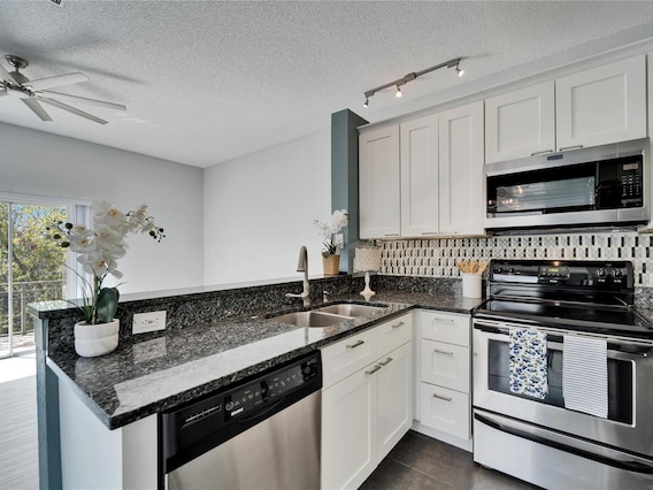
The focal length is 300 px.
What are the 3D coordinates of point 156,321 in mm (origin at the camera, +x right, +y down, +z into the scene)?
(-758, 343, 1377)

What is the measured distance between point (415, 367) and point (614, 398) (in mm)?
1008

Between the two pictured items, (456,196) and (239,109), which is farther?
(239,109)

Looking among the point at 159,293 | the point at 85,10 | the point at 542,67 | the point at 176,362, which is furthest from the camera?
the point at 542,67

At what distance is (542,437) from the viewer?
1.57 meters

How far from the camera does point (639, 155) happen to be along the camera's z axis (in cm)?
162

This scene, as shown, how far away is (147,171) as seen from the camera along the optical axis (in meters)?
4.64

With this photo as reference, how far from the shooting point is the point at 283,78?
249cm

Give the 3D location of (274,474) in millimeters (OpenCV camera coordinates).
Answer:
(-182, 804, 1062)

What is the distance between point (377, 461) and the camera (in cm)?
165

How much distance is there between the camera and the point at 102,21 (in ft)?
6.22

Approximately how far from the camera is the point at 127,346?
4.00 ft

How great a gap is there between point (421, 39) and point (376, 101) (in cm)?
88

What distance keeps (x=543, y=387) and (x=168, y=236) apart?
498 centimetres

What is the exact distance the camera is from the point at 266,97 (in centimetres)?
281

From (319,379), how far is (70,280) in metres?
4.42

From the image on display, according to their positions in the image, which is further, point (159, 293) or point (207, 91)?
point (207, 91)

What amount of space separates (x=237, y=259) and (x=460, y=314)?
11.9ft

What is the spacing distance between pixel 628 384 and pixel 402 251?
67.8 inches

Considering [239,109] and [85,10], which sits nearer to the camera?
[85,10]

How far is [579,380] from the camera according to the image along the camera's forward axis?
145 cm

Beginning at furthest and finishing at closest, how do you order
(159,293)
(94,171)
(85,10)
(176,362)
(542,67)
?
1. (94,171)
2. (542,67)
3. (85,10)
4. (159,293)
5. (176,362)

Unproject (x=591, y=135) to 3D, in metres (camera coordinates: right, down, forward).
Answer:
(1.61, -0.66, 1.77)
